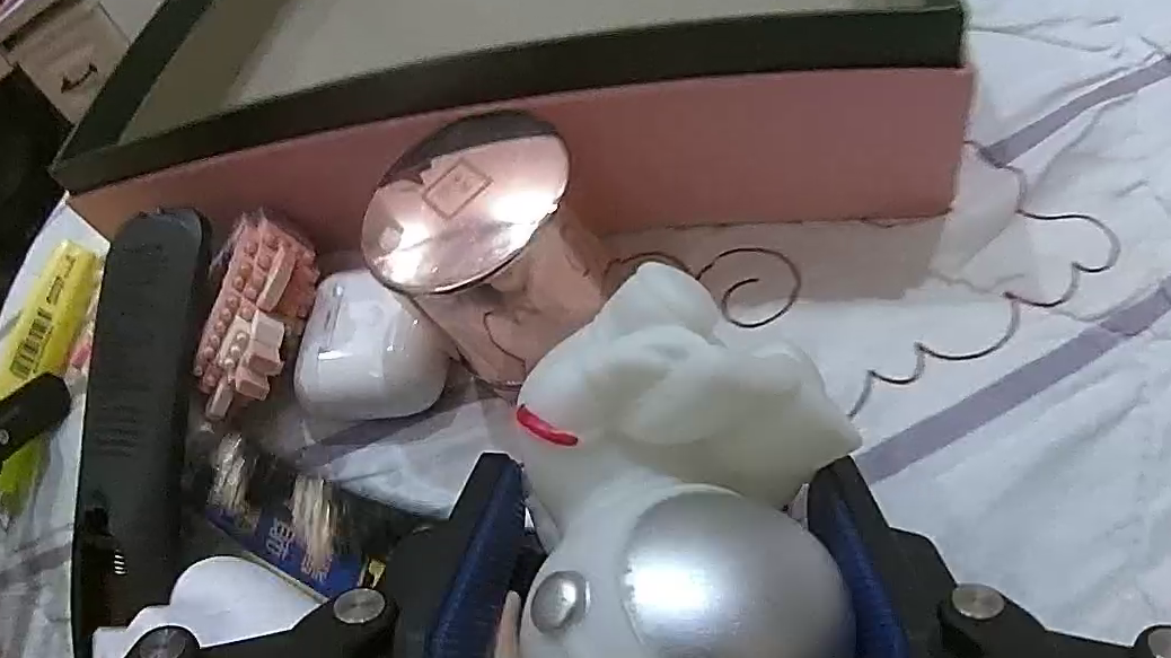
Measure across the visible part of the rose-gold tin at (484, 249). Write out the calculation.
Actual size ≈ 3.9 cm
Opposite edges: (422, 312), (568, 166)
Size in the image = √((568 − 422)² + (312 − 166)²) = 206 px
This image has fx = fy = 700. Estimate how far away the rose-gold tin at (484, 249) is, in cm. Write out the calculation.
Depth = focal length × actual size / size in the image = 700 × 3.9 / 206 = 13.3 cm
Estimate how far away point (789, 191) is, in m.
0.158
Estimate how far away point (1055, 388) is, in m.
0.132
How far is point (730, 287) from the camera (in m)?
0.162
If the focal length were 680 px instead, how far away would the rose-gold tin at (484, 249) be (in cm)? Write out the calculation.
Depth = focal length × actual size / size in the image = 680 × 3.9 / 206 = 12.9 cm
